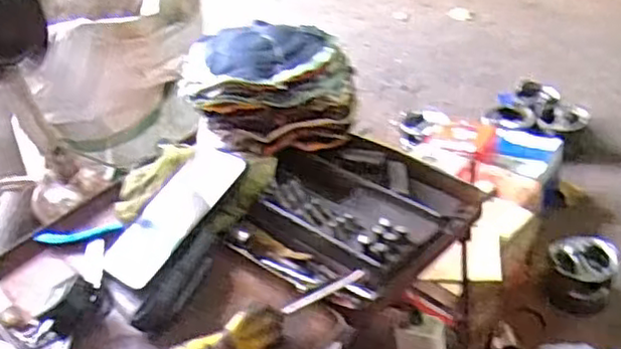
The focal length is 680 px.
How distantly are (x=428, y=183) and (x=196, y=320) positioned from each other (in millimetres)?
278

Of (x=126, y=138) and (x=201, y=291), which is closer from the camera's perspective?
(x=201, y=291)

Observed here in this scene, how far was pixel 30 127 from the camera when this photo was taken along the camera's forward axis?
0.719 meters

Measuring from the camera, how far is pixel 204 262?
2.098ft

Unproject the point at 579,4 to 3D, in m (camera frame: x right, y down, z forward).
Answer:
(0.750, -0.475, 1.900)

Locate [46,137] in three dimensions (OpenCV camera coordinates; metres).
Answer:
(-0.289, -0.041, 0.738)

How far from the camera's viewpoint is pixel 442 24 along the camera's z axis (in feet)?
6.305

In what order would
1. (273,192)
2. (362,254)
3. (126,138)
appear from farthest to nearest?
(126,138)
(273,192)
(362,254)

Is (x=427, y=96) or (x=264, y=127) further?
(x=427, y=96)

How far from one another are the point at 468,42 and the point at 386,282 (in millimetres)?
1337

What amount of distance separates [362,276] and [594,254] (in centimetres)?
57.9

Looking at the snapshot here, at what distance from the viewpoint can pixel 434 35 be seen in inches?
73.36

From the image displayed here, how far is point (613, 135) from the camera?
138.7 cm

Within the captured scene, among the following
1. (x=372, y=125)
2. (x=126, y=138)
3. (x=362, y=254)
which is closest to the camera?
(x=362, y=254)

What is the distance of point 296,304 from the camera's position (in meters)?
0.577

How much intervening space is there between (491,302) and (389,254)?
50.3 cm

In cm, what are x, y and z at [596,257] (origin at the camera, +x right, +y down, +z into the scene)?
(43.0, 12.6, 102.9)

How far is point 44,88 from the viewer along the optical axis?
2.940ft

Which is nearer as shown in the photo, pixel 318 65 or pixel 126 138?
pixel 318 65

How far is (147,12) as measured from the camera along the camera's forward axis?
3.102 ft

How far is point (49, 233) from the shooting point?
73.0 centimetres

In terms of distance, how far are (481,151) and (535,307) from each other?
0.277 m

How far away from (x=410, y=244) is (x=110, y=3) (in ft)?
2.701
